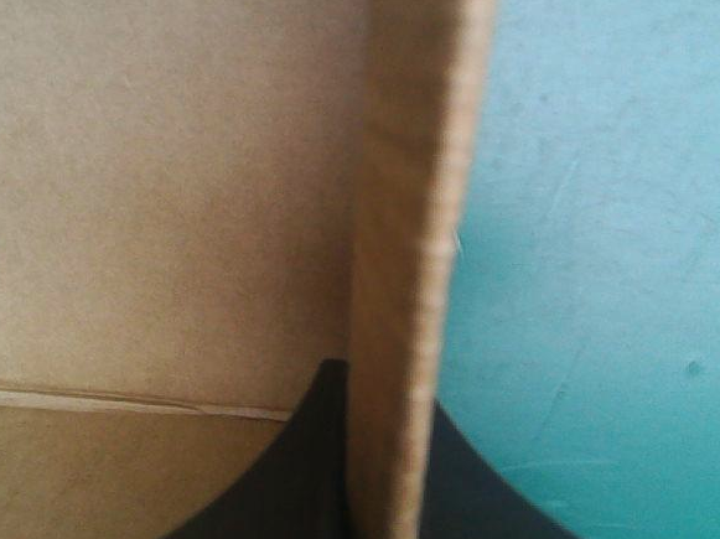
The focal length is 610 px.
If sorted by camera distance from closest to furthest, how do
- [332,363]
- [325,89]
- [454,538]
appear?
[454,538] < [332,363] < [325,89]

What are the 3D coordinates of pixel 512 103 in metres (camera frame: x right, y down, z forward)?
(0.039, -0.042, 0.155)

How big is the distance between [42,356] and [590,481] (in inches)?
6.28

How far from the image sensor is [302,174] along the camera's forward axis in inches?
6.05

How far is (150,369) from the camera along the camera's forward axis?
0.169 m

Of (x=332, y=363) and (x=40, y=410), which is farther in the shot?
(x=40, y=410)

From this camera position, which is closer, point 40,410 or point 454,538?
point 454,538

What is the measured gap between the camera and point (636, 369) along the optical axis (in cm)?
17.5

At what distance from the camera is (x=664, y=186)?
16.1 centimetres

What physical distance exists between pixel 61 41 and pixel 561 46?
124mm

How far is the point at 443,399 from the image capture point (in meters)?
0.178

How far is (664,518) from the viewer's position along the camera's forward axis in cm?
18.7

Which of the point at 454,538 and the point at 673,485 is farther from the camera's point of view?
the point at 673,485

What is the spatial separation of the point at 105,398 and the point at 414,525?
0.127m

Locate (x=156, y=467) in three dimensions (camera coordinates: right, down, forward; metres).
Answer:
(-0.051, 0.049, 0.156)

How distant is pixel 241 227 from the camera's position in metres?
0.158

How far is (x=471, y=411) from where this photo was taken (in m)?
0.178

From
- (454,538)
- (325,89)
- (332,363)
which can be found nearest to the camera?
(454,538)

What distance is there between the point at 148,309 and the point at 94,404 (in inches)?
1.23

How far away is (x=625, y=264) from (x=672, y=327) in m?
0.023

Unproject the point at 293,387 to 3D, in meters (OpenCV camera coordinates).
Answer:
(-0.018, 0.032, 0.169)

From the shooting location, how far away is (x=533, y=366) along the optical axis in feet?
0.572

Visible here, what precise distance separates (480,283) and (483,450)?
2.01 inches
